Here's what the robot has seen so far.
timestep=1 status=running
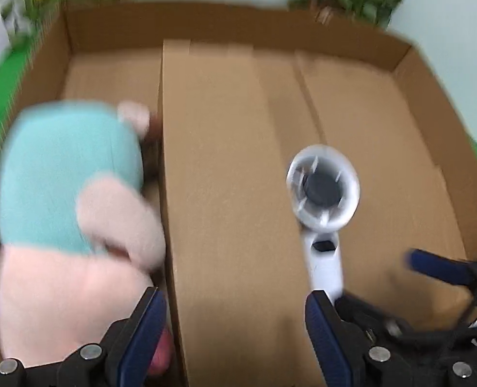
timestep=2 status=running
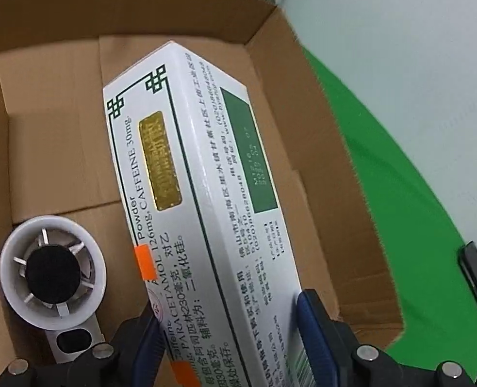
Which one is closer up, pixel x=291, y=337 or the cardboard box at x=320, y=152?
Pixel x=291, y=337.
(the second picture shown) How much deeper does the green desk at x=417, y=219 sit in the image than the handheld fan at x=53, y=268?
Around 0.330m deeper.
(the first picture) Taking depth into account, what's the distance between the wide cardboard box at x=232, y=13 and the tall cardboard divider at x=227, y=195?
That's roughly 0.228m.
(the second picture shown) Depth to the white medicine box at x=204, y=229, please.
Estimated at 0.085m.
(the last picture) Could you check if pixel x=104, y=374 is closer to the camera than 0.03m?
no
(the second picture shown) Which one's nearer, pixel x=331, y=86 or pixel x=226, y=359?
That would be pixel x=226, y=359.
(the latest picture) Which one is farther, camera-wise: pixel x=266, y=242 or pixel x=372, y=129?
Farther: pixel x=372, y=129
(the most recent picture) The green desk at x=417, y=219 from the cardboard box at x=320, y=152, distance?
Around 0.307m.
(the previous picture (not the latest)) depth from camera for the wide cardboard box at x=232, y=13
That's 0.286m.
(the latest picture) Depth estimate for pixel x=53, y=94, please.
Depth: 0.207m.
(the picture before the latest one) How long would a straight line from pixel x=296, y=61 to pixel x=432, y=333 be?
That's roughly 0.330m.
